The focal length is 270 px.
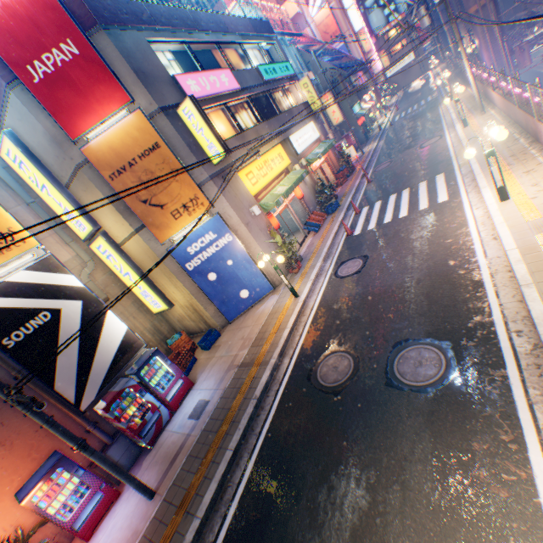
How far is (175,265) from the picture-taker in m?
11.8

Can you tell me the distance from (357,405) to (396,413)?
2.80ft

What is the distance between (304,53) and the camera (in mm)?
30031

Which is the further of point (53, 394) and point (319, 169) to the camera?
point (319, 169)

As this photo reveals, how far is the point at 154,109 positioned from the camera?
10.4 meters

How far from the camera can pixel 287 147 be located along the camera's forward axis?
58.5 ft

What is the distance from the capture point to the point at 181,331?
13.7m

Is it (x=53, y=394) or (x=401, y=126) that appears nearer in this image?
(x=53, y=394)

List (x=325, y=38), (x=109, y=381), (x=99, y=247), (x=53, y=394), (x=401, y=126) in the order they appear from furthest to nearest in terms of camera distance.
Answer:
(x=325, y=38)
(x=401, y=126)
(x=99, y=247)
(x=109, y=381)
(x=53, y=394)

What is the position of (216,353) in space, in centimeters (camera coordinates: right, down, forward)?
(-228, 342, 1134)

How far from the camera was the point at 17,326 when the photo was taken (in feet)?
25.1

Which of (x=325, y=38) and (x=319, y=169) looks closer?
(x=319, y=169)

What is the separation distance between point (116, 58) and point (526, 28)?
36.4 meters

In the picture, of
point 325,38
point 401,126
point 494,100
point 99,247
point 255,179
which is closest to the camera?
point 99,247

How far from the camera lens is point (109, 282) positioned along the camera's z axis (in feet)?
43.3

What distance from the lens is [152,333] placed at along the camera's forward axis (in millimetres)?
14062

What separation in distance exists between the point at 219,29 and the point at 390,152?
15.0m

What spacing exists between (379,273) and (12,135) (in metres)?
14.7

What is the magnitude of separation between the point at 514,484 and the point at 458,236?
682 centimetres

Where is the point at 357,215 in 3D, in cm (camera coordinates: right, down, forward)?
(483, -316, 1523)

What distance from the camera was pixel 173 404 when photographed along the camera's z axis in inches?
375

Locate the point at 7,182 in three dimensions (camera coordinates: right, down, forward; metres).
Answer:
(-10.99, -3.69, 11.29)

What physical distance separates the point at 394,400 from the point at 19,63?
48.7 ft
